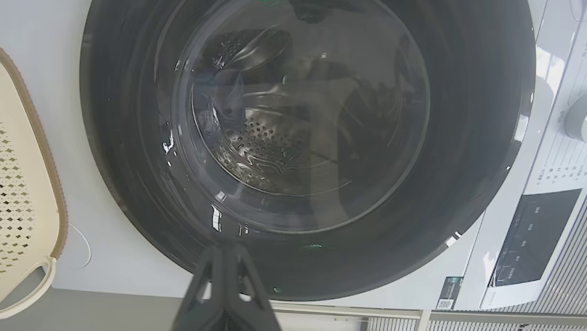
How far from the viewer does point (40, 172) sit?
427 millimetres

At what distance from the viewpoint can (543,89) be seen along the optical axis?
0.408 m

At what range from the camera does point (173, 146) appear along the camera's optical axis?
43.0 centimetres

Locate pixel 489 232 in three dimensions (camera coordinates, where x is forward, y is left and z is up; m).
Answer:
(0.485, -0.246, -0.086)

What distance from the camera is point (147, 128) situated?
40.1 cm

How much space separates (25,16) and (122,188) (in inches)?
8.97

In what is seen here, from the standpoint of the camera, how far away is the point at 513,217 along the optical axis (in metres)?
0.475

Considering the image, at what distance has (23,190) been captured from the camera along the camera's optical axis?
1.397 feet

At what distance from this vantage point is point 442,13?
1.173 ft

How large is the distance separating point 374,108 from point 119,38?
0.297 m

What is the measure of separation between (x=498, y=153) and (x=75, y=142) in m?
0.494

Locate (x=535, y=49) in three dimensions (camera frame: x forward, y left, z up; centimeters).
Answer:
(37.7, -22.8, 11.0)

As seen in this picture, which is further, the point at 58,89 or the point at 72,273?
the point at 72,273

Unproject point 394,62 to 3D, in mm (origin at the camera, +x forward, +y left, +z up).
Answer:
(420, -109, 112)

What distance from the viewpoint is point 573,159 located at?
440 millimetres

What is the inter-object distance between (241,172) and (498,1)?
0.320m

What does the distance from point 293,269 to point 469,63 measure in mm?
298

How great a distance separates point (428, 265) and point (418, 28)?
311 mm

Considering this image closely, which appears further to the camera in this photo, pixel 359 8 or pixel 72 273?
pixel 72 273

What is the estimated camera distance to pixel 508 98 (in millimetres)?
374
